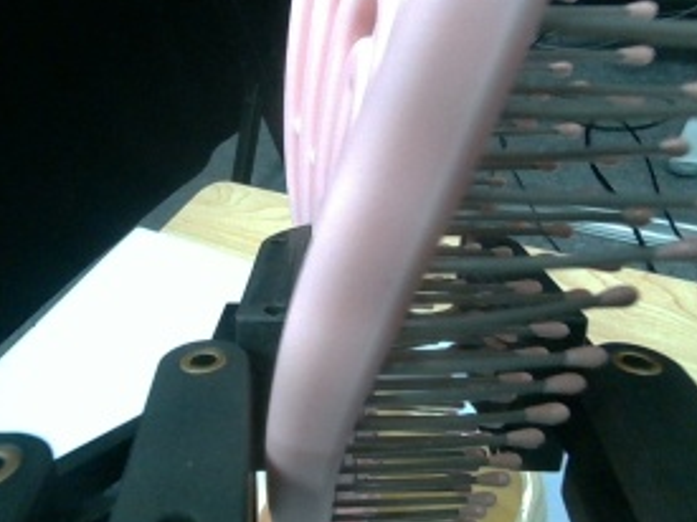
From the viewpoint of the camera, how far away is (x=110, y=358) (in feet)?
1.325

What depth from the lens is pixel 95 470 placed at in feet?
0.209

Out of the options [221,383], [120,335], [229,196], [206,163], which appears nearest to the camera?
[221,383]

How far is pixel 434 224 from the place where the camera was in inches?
1.89

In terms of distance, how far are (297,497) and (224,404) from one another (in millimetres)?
14

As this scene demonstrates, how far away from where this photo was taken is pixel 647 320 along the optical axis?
1.102 ft

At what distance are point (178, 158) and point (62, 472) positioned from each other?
1.487 metres

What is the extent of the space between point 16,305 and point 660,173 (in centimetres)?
149.6

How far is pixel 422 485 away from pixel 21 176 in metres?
1.283

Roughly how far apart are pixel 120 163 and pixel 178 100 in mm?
222

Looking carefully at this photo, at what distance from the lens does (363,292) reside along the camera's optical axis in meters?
0.051

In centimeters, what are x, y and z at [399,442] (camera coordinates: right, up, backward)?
(0.7, -2.5, -7.6)

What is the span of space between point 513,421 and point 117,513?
49mm

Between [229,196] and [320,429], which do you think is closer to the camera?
[320,429]

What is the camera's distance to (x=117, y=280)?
46.7 cm

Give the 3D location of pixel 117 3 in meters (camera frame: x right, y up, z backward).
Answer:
(-0.505, 0.563, -1.167)

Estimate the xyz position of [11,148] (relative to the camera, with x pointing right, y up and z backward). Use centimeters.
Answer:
(-69.2, 23.2, -109.6)

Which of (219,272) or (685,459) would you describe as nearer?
(685,459)

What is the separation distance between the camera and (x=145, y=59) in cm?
126.9

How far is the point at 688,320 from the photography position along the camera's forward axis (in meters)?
0.330

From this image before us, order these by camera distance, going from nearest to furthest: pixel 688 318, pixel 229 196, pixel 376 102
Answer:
pixel 376 102
pixel 688 318
pixel 229 196

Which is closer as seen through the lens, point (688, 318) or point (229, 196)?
point (688, 318)

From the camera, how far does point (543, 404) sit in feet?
0.237
